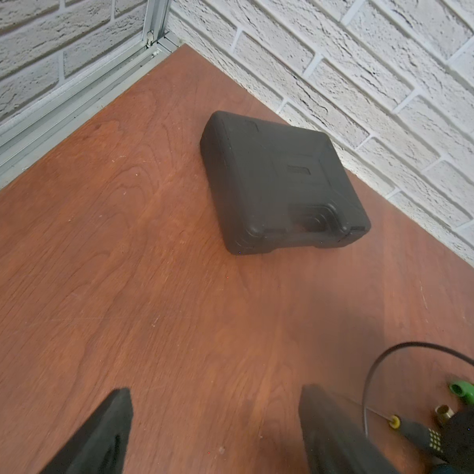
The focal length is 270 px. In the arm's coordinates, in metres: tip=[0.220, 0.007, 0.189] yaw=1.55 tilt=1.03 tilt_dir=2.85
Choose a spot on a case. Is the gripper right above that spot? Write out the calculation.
Case: at (279, 184)
Going straight down, the gripper lands at: (136, 395)
Error right in the image ≈ 0.141 m
Error up in the image ≈ 0.229 m
Image right, in the arm's axes = (cos(yaw), sin(yaw)) = (cos(1.55), sin(1.55)) = (0.021, 1.000)
Image up, in the arm's axes = (-sin(yaw), cos(yaw)) = (-1.000, 0.021)
Move = error right * image right + error up * image up = 0.141 * (0.021, 1.000) + 0.229 * (-1.000, 0.021) = (-0.226, 0.146) m
Goal = tip + move = (0.220, 0.007) + (-0.226, 0.146) = (-0.006, 0.153) m
Distance to move = sqrt((-0.226)^2 + 0.146^2) = 0.269 m
Lined up (within 0.02 m)? 0.269 >= 0.02, so no
